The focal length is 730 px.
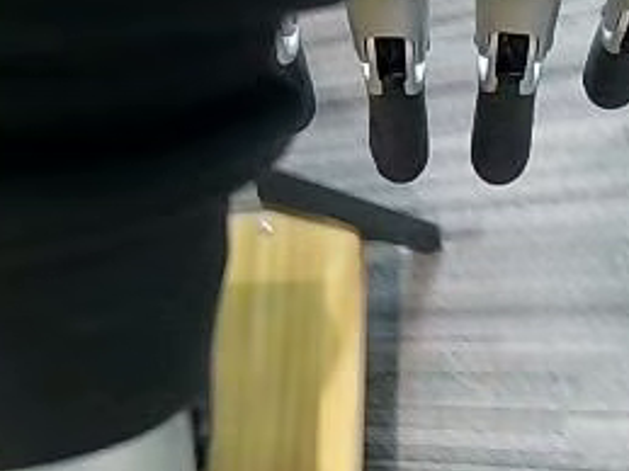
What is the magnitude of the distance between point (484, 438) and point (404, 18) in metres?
0.53

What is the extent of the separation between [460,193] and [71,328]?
0.60 meters

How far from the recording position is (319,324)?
574 millimetres

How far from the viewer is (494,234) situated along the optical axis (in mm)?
612

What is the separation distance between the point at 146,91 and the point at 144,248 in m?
0.01

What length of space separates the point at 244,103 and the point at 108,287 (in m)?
0.02

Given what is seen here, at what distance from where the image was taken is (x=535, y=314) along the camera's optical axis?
58.5 centimetres

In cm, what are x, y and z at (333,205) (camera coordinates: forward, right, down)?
(50.9, 1.4, -2.2)

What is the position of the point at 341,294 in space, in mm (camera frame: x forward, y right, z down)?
(572, 22, 45)

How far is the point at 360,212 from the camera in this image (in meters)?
0.54

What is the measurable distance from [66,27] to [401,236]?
55.3cm

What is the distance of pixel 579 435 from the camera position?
55.8 centimetres

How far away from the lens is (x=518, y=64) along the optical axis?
0.14 meters

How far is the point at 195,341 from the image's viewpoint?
0.06 metres

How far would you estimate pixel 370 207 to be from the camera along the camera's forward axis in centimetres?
54.9

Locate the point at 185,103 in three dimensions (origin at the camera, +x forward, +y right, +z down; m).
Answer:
(0.053, -0.009, -0.009)

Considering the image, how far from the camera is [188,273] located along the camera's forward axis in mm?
59
